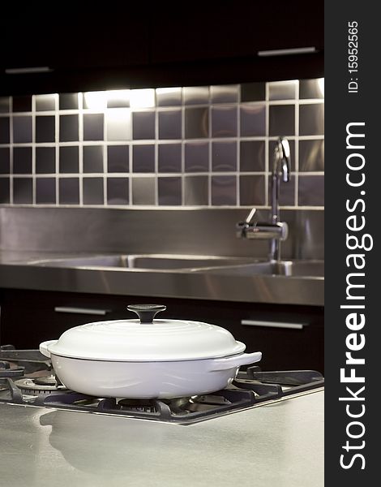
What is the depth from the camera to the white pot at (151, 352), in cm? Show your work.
Edges: (39, 351), (261, 352)
Real size across the line of sight ≈ 25.6 cm
Size in the image = √((261 - 39)² + (352 - 351)²) = 222 px
Focal length ≈ 1010 px
Distance = focal length · real size / size in the image = 1010 · 25.6 / 222 = 116.5 cm
